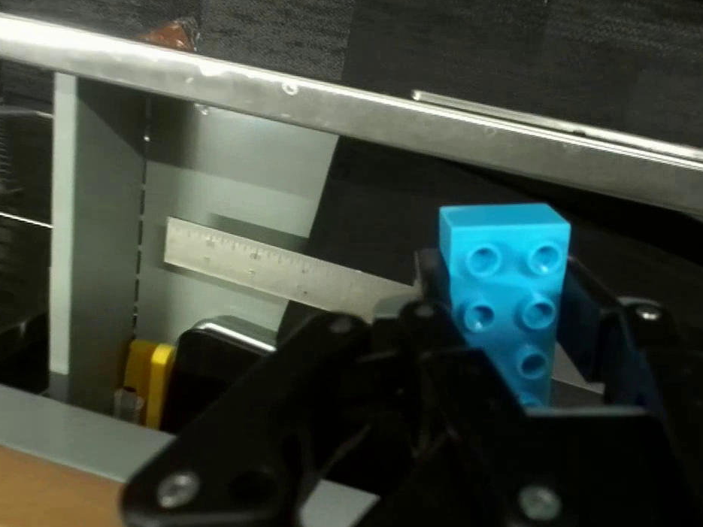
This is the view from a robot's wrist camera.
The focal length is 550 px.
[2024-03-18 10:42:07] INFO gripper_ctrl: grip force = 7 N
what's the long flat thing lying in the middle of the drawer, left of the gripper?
a metal ruler
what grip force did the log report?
7 N
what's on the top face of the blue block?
it has round, hollow studs arranged in two columns.
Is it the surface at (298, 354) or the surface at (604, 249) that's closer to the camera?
The surface at (298, 354).
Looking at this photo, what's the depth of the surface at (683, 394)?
3.4 in.
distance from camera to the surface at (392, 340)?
4.9 in.
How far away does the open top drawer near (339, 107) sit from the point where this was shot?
9.8 in.
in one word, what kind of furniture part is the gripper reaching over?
drawer
